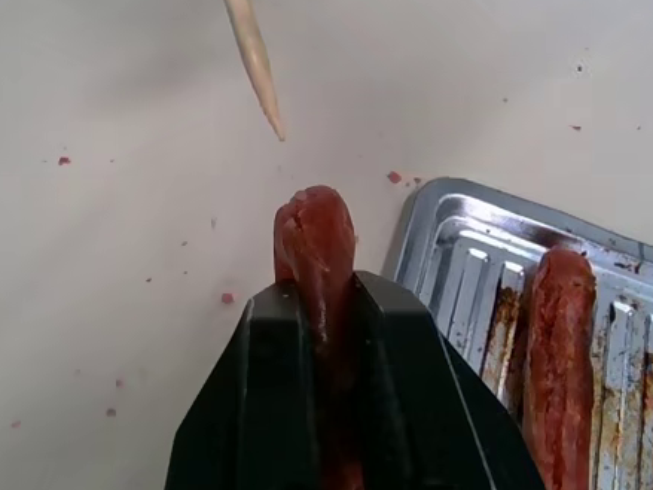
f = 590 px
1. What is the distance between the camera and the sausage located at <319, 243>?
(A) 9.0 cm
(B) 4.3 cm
A
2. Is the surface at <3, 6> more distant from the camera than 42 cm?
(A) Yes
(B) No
B
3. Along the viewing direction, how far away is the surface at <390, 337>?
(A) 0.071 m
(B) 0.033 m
A
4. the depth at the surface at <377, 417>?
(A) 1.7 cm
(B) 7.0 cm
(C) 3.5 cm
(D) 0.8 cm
B
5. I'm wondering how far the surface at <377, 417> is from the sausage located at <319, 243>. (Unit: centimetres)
3.0 cm.
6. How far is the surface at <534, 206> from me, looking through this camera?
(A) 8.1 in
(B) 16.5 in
A
